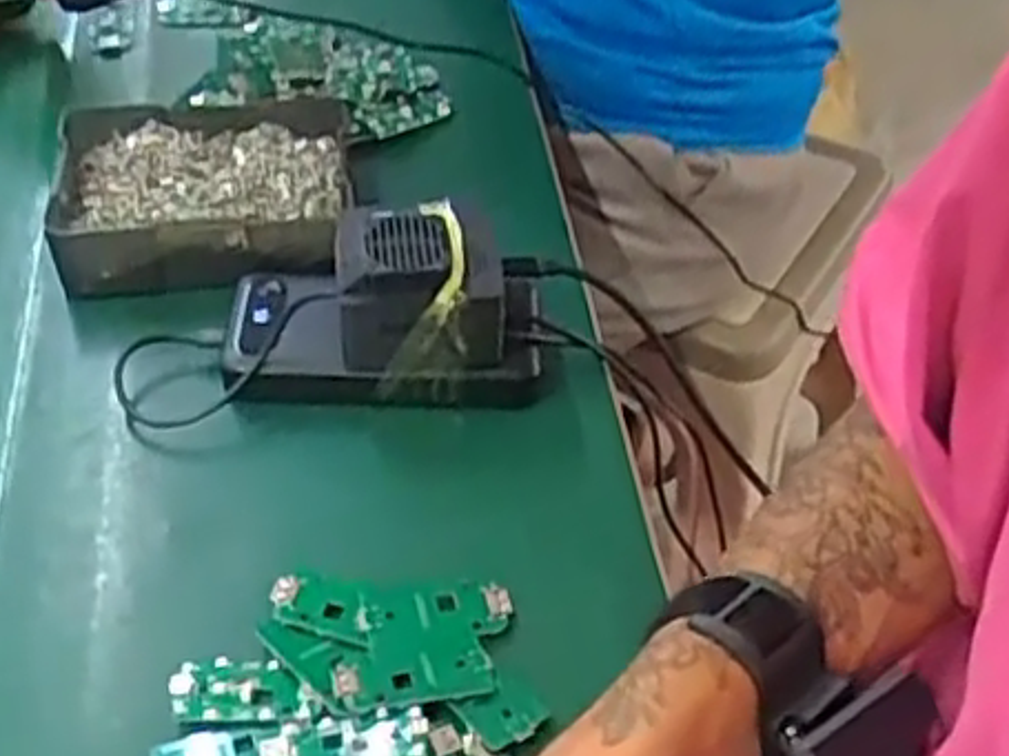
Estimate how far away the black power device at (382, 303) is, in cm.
61.2
